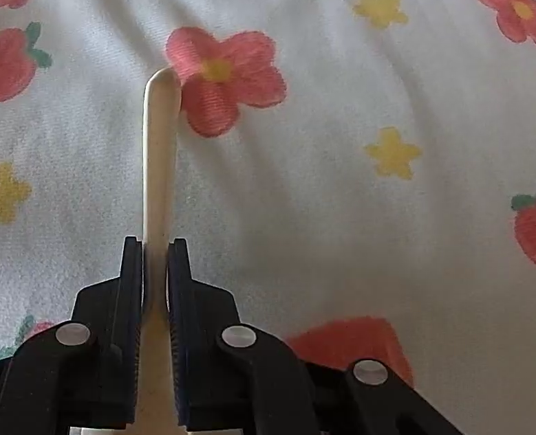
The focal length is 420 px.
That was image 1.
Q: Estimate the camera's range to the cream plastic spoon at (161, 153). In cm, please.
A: Approximately 12.4 centimetres.
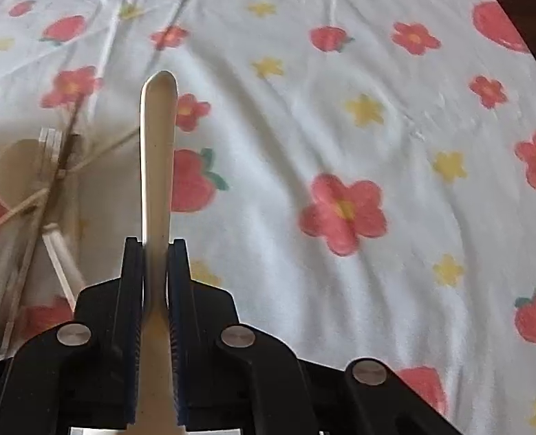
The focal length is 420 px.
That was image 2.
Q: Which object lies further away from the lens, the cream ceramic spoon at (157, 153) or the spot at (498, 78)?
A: The spot at (498, 78).
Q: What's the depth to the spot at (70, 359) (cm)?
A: Approximately 7.0 centimetres.
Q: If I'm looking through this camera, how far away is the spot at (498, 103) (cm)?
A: Approximately 29.7 centimetres.
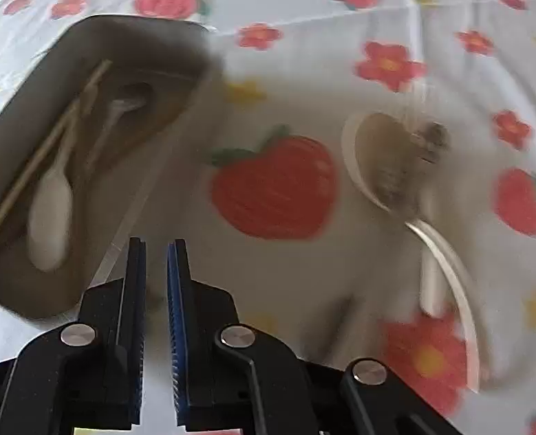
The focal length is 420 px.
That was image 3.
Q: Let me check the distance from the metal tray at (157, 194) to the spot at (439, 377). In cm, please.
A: Approximately 17.8 centimetres.
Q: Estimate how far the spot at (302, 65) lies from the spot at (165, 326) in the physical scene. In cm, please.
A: Approximately 21.0 centimetres.
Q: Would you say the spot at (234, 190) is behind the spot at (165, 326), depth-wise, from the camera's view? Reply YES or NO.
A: YES.
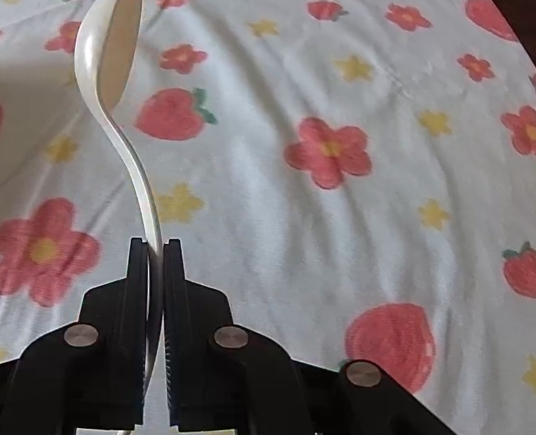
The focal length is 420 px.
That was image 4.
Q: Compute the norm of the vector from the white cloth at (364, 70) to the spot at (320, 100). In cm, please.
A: Approximately 5.1 centimetres.
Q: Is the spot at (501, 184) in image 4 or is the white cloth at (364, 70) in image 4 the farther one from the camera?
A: The white cloth at (364, 70) in image 4.
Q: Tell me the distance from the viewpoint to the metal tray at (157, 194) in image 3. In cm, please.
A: Approximately 20.5 centimetres.
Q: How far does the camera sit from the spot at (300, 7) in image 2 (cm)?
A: Approximately 35.8 centimetres.
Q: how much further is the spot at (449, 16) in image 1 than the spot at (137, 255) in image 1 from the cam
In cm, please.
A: Approximately 6.4 centimetres.
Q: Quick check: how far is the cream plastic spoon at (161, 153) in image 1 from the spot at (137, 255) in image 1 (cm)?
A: Approximately 3.3 centimetres.
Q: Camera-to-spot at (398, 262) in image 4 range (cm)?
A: Approximately 22.3 centimetres.
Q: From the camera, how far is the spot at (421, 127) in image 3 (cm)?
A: Approximately 27.7 centimetres.
